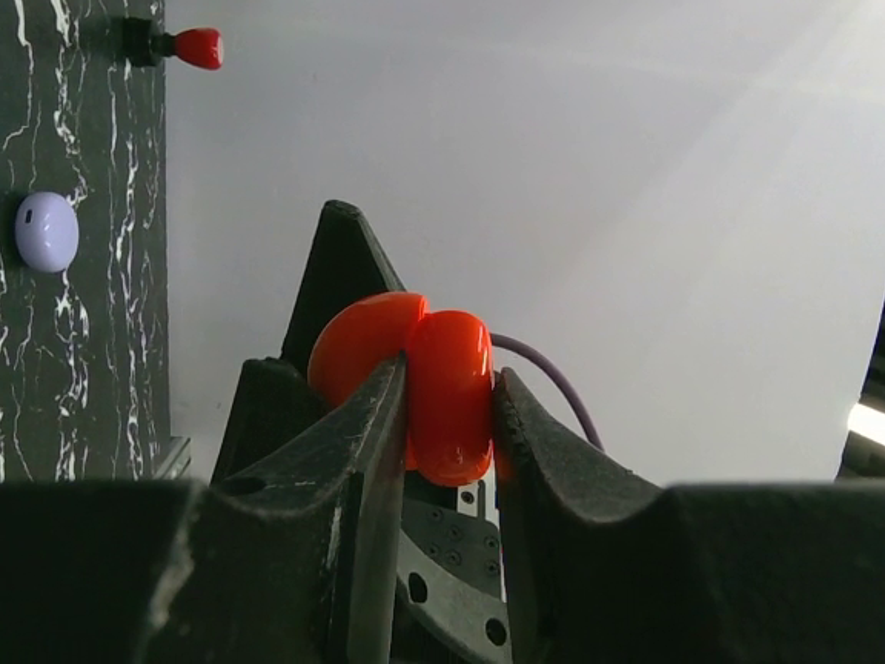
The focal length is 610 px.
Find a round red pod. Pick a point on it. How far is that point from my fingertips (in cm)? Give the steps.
Where the fingertips would meet: at (448, 376), depth ≈ 14.9 cm
Round red pod: at (447, 349), depth ≈ 13.9 cm
Ahead = object depth - fingertip depth = 13.9 - 14.9 = -1.0 cm
Right of the fingertips ≈ 0.0 cm
Down from the fingertips ≈ -0.7 cm
Straight-line distance = sqrt(ahead^2 + right^2 + down^2) = sqrt((-1.0)^2 + 0.0^2 + (-0.7)^2) = 1.2 cm
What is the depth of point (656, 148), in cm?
76.5
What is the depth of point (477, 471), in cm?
14.0
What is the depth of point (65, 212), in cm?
37.3
